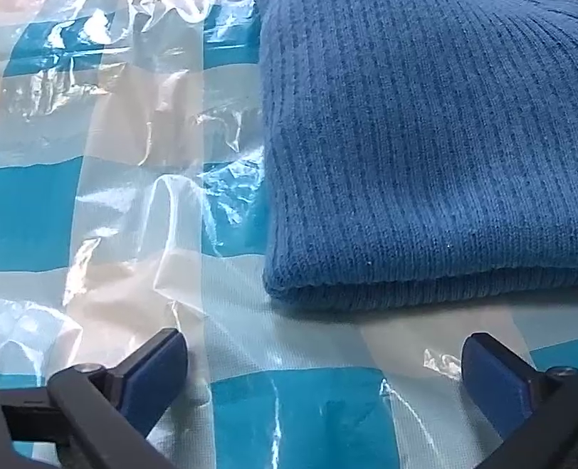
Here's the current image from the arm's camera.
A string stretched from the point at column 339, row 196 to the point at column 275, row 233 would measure 2.4 cm.
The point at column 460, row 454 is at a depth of 14.0 cm.
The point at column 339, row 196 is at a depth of 16.9 cm.
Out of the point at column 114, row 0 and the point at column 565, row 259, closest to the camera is the point at column 565, row 259.
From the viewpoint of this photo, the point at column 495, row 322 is 17.1 cm away.
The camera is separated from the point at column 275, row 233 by 17.1 cm.
